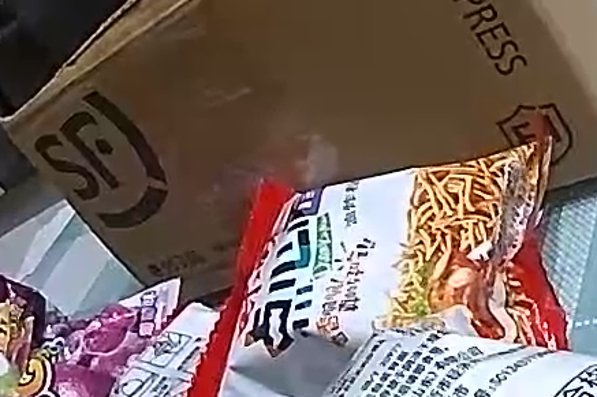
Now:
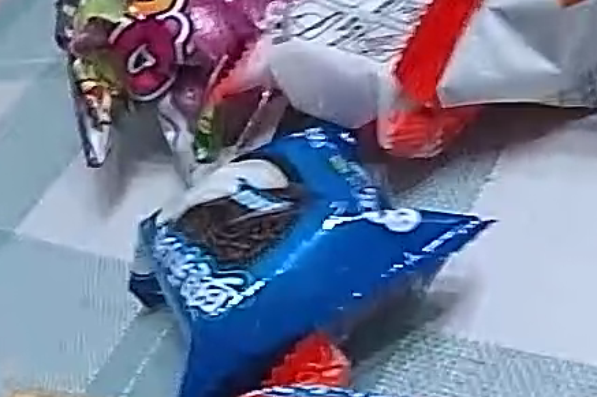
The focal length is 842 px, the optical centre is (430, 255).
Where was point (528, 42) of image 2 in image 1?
[264, 386]
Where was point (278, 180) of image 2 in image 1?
out of view
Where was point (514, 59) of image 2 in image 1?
out of view
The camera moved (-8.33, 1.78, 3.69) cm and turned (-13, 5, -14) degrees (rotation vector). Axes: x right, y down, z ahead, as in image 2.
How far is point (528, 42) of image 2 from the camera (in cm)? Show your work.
In image 1: (264, 386)
Lens distortion: too large to triangulate
Depth by eye ≈ 17.2 cm
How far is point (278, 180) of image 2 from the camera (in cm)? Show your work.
In image 1: out of view, so can't triangulate
Depth by eye ≈ 17.3 cm
